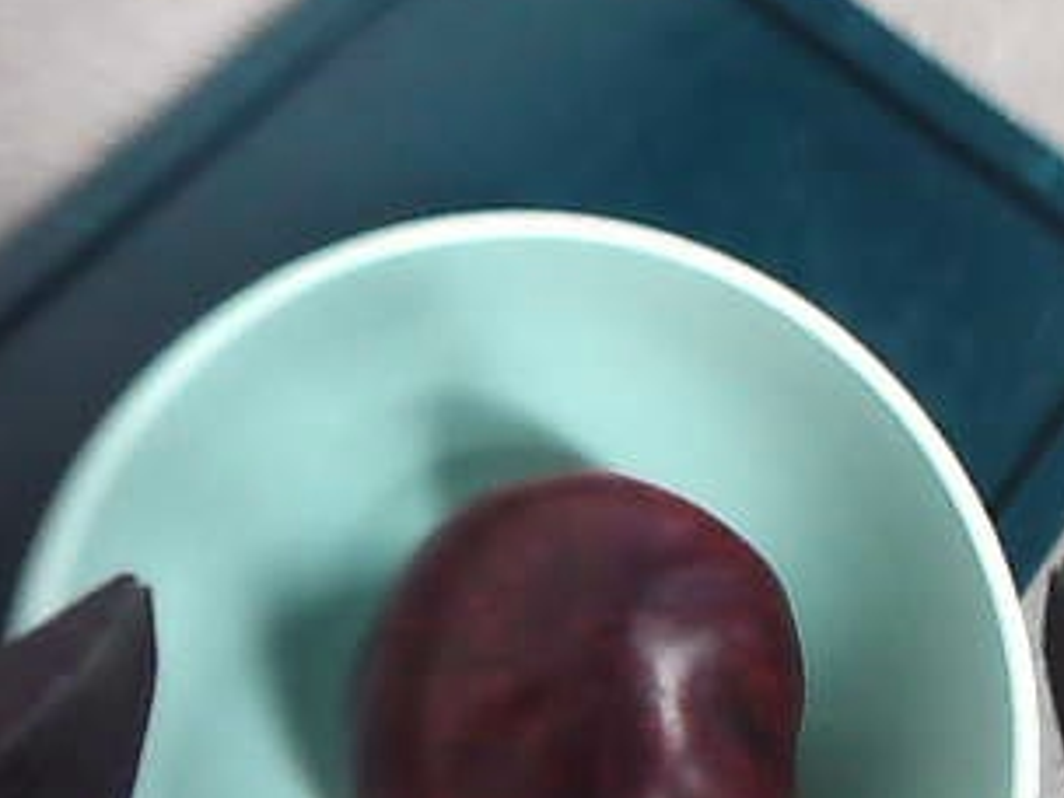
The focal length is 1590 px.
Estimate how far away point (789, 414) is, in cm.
22.9
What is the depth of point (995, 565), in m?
0.206
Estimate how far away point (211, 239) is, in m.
0.271
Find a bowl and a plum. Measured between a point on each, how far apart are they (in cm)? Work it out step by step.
Bowl: at (866, 544), depth ≈ 22.3 cm
Plum: at (582, 771), depth ≈ 18.9 cm
Difference across the image ≈ 4.4 cm
Depth difference = 22.3 - 18.9 = 3.4 cm
Distance = √(difference across the image² + depth difference²) = √(4.4² + 3.4²) = 5.6 cm
